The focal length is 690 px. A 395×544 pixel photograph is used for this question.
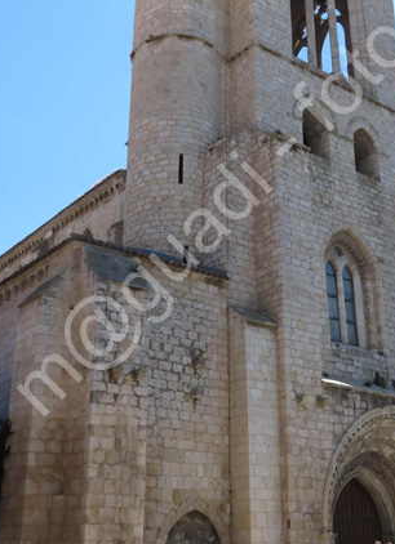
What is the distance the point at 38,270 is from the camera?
16.0 metres

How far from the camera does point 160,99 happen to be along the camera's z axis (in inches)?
752

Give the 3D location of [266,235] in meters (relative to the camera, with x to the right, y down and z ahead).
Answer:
(1.69, -0.90, 16.70)

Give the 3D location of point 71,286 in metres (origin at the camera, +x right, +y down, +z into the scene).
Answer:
(-2.55, 0.29, 14.19)

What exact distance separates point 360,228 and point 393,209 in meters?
2.13

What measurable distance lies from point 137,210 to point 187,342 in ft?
15.6

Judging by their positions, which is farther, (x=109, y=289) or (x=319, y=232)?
(x=319, y=232)

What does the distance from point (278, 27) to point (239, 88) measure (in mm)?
2510

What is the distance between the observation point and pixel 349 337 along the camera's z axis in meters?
18.6

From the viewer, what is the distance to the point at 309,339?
1584 centimetres

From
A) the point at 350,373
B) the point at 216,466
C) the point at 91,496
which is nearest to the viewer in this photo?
the point at 91,496

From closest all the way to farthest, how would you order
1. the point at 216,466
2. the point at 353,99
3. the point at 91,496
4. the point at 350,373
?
1. the point at 91,496
2. the point at 216,466
3. the point at 350,373
4. the point at 353,99

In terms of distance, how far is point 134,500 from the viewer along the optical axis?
496 inches

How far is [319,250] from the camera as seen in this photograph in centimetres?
1724

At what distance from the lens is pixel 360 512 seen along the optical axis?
59.6 ft

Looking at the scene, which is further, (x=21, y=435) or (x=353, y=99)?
(x=353, y=99)

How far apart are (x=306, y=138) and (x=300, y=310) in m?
6.78

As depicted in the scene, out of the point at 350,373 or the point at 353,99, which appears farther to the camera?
the point at 353,99

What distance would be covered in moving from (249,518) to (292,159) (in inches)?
333

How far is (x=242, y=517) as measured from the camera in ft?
47.0

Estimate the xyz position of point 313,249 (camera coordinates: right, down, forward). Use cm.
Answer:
(286, -56, 1691)

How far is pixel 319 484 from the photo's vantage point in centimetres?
1501

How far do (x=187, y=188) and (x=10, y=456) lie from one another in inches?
320
